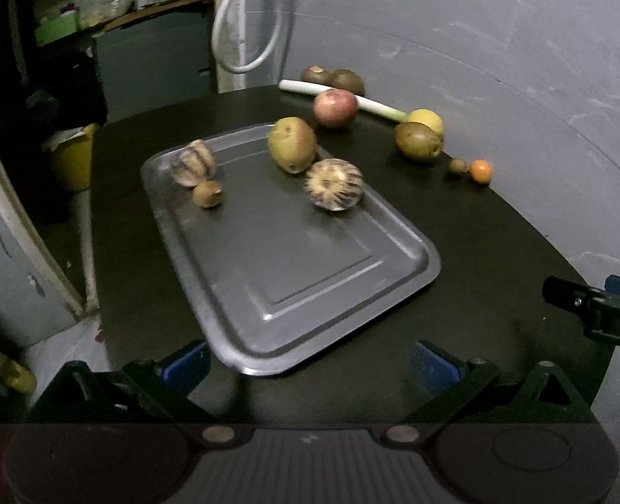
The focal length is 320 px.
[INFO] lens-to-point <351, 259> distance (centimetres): 27.6
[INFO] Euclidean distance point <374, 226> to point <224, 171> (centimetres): 18.3
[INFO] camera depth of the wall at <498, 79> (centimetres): 31.3
